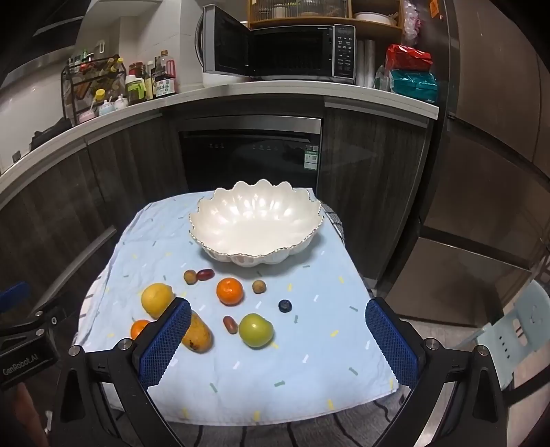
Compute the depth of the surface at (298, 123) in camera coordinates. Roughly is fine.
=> The camera is 59 centimetres from the surface at (298, 123).
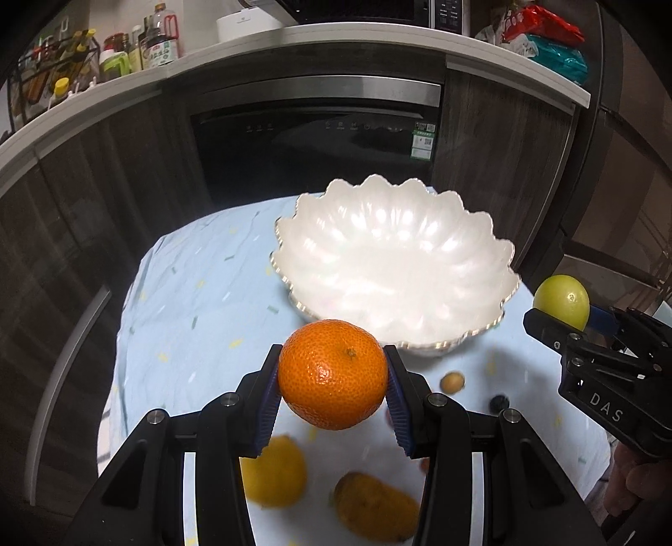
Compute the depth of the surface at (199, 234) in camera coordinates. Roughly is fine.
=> The camera is 39 centimetres from the surface at (199, 234).
